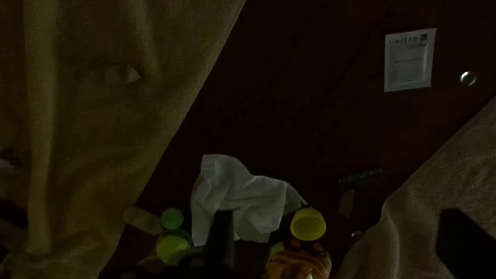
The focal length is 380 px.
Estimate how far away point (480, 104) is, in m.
0.532
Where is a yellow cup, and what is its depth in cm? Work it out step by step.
Position in the image: (308, 226)
Endpoints: (291, 220), (326, 227)
Size in the image = sqrt((326 - 291)^2 + (227 - 220)^2) = 36 px
Real size: about 6.2 cm
Depth = focal length * real size / size in the image = 380 * 6.2 / 36 = 65.4 cm
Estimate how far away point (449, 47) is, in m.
0.490
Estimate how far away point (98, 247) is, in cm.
72.1
